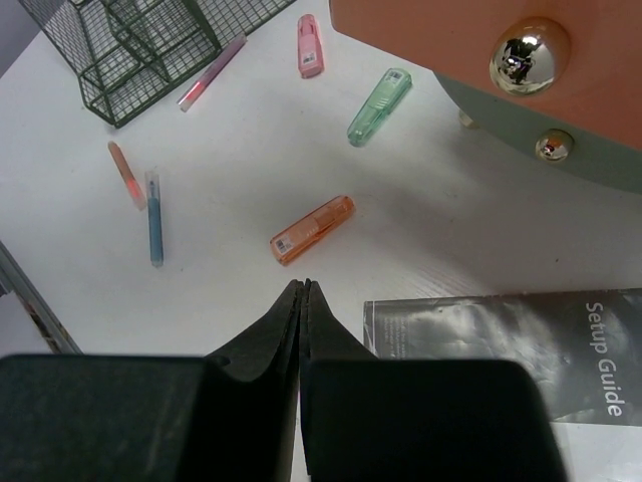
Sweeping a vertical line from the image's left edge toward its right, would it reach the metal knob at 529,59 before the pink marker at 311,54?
no
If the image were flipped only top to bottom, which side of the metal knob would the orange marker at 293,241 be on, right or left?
left
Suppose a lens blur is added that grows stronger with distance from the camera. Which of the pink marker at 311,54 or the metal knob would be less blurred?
the metal knob
